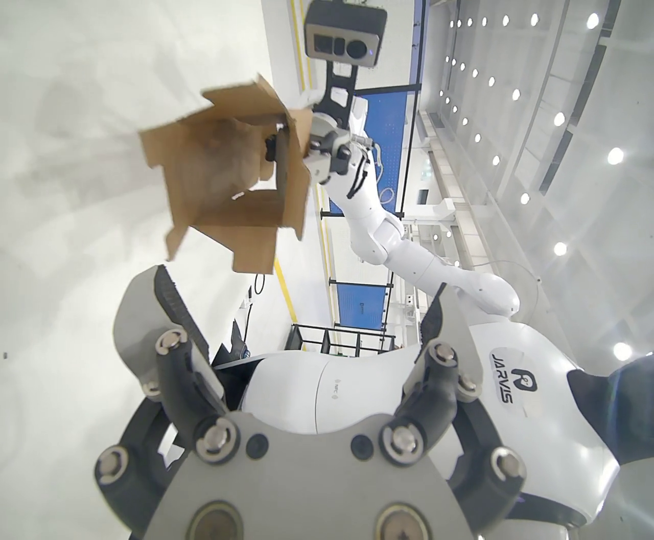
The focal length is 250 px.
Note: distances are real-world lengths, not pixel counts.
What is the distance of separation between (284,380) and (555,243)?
184.35 inches

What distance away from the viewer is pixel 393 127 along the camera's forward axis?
2.518m

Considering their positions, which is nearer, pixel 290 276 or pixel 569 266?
pixel 290 276

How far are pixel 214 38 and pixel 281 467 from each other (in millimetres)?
493

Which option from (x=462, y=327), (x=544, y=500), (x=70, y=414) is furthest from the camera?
(x=544, y=500)

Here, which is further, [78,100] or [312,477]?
[78,100]

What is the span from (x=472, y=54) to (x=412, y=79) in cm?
467.8

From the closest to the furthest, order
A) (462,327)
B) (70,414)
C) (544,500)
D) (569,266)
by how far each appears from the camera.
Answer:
1. (462,327)
2. (70,414)
3. (544,500)
4. (569,266)

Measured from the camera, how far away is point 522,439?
0.926 feet

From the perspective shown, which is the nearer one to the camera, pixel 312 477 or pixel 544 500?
pixel 312 477

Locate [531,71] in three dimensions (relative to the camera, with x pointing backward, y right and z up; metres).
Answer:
(-3.592, 3.580, 3.312)

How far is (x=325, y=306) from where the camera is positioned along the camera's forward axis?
413.7 centimetres

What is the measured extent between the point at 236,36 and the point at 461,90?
289.91 inches

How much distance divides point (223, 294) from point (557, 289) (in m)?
4.698

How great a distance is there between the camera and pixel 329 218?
3605 millimetres

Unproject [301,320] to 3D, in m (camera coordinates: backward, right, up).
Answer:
(-2.918, -0.135, -0.553)

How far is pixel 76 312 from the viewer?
0.653 feet

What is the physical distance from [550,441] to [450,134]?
7.403m

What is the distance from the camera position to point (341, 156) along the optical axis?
23.0 centimetres

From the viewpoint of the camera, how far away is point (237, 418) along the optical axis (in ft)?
0.202

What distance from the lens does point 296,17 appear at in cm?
210.9

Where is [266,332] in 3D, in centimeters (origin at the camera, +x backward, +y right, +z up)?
(-203.2, -38.2, -48.4)

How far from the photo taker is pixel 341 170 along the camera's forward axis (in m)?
0.237
